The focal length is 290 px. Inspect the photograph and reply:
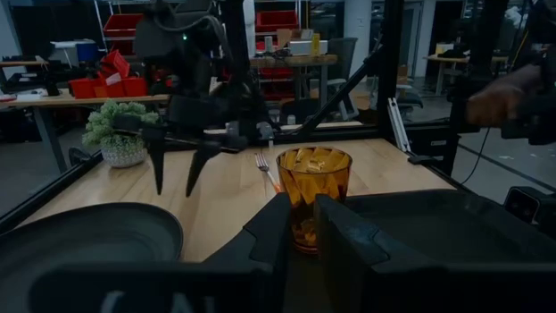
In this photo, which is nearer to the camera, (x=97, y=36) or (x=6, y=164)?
(x=6, y=164)

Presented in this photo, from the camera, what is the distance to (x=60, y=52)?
382.2 cm

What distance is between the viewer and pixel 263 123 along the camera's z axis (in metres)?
0.805

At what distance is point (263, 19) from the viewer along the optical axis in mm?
3877

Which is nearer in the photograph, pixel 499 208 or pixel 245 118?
pixel 499 208

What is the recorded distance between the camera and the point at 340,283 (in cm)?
7.9

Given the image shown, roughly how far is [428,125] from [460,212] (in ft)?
1.644

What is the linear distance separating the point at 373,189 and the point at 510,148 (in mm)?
3768

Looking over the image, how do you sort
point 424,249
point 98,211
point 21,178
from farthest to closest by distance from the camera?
point 21,178 > point 98,211 > point 424,249

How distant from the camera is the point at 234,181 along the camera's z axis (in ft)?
1.922

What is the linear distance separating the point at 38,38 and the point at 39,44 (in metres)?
0.078

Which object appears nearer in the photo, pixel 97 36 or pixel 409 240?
pixel 409 240

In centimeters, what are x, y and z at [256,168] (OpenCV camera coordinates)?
(-4.7, 2.7, 64.2)

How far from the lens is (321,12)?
458.9 centimetres

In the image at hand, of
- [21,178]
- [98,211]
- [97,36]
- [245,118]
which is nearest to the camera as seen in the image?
[98,211]

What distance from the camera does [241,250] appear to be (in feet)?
0.207

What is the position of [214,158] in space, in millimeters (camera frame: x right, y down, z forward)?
(-156, 6, 714)

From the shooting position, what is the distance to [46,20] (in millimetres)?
4443

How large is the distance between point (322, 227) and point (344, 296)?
0.022m

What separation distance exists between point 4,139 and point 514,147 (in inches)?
253.46

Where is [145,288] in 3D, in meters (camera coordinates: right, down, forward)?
(-0.016, 0.015, 0.033)

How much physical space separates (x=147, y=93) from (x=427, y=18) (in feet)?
15.834

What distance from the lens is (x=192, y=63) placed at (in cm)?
39.2
